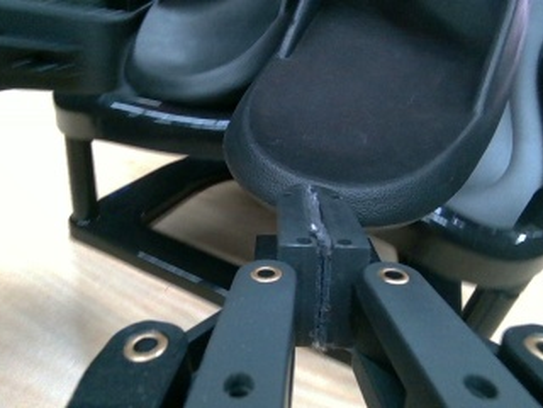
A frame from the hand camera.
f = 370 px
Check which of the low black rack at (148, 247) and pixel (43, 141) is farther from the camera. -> pixel (43, 141)
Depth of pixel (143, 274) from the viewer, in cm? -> 24.1 cm
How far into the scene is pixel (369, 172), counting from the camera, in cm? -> 13.0 cm
